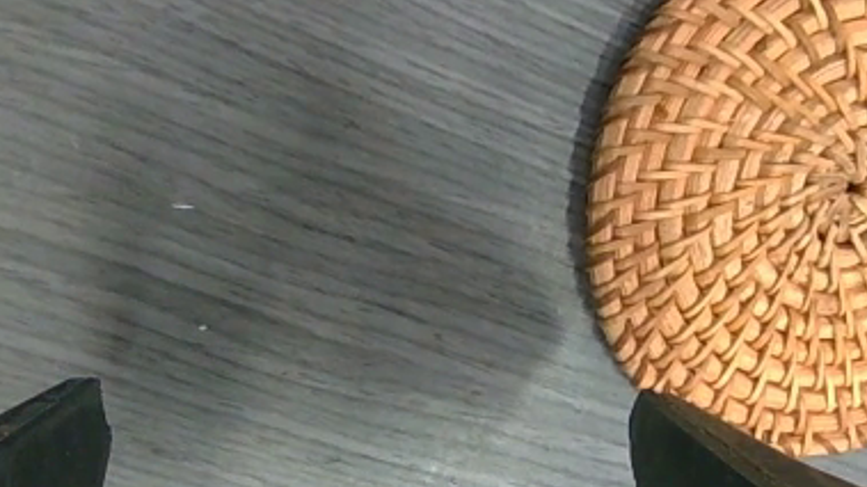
How far are the tips of the gripper jaws from the woven coaster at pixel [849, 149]?
4.0 inches
